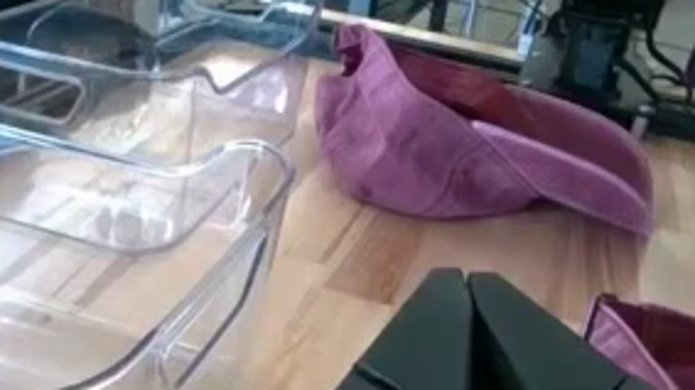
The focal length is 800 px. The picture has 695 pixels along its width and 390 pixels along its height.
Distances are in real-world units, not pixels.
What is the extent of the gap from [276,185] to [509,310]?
17.14 inches

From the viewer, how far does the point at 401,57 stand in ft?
2.250

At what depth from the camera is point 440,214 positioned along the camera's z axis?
20.47 inches

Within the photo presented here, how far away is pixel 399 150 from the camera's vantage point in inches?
19.74

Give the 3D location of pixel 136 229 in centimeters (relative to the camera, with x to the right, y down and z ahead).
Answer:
(-11.9, 1.9, 46.5)

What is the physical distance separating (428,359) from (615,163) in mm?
544

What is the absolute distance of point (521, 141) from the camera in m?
0.489

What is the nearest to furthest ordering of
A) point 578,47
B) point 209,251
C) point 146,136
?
point 209,251, point 146,136, point 578,47

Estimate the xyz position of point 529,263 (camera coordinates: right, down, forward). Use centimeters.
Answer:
(11.2, 4.2, 48.1)

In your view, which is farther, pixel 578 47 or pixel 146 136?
pixel 578 47

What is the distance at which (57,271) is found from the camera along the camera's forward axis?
0.421m

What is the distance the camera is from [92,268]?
42.7 cm

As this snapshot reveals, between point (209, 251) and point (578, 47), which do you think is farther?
point (578, 47)

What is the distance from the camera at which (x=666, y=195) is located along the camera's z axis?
0.598 meters

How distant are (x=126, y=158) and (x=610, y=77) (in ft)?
1.478

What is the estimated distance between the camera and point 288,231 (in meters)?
0.485

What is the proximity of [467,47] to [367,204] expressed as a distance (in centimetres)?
37.8

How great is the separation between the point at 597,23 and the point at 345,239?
36.7 cm

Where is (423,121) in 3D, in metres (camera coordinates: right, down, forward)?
(0.048, -0.046, 0.491)

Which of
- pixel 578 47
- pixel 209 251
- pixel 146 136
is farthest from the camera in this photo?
pixel 578 47

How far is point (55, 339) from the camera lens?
372 mm

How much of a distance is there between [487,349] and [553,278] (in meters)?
0.400
